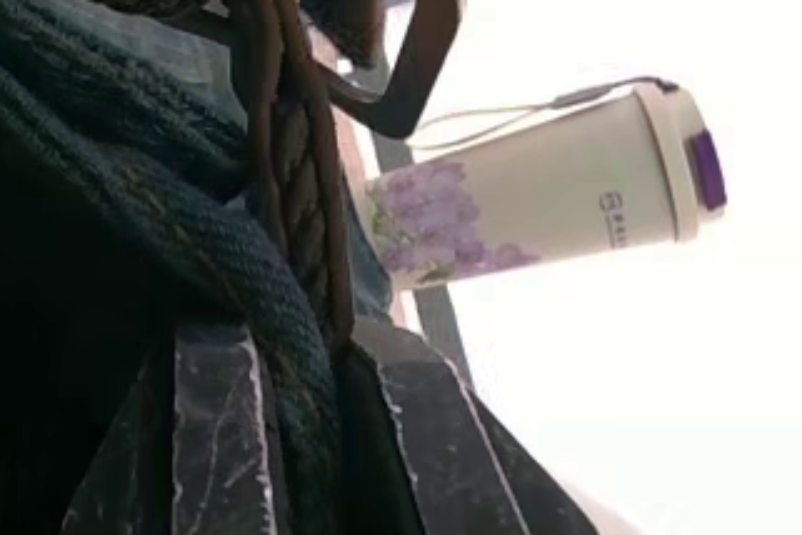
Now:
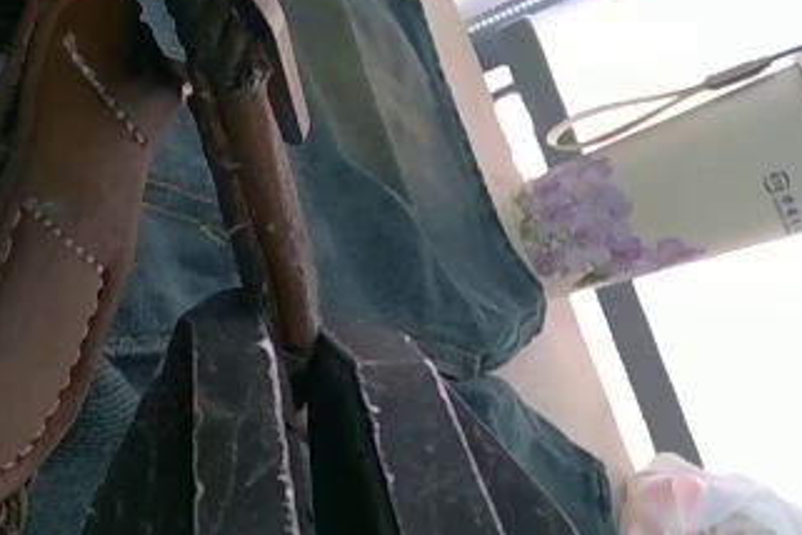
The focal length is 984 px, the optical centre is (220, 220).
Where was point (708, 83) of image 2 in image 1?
[555, 102]
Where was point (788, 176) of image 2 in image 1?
[621, 196]
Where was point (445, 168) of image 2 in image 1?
hidden
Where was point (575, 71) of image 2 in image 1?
hidden
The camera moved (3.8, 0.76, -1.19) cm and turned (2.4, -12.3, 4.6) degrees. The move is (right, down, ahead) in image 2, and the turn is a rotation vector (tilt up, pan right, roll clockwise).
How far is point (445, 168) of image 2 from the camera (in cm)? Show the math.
Match in image 1: hidden, so can't triangulate
Depth by eye ≈ 46.7 cm
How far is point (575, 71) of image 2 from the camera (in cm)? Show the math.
Match in image 1: hidden, so can't triangulate
Depth by eye ≈ 79.4 cm
